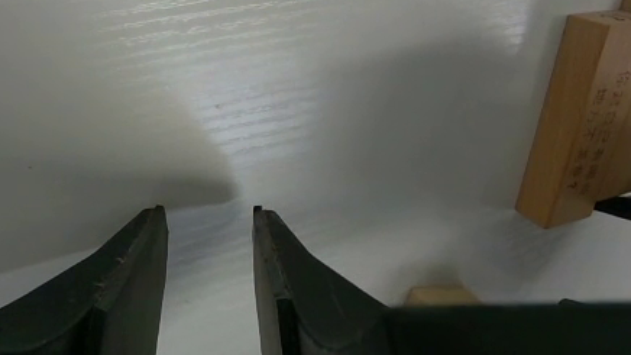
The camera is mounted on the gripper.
Operator: I need to line up with the long tan block near (604, 51). How far sideways in cm? Tell me briefly.
Robot: Should be 12.3 centimetres right.
Operator: How far forward is the long tan block near (604, 51), measured from the fingertips along where the gripper points in cm? Tell me briefly.
Robot: 5.2 centimetres in the pointing direction.
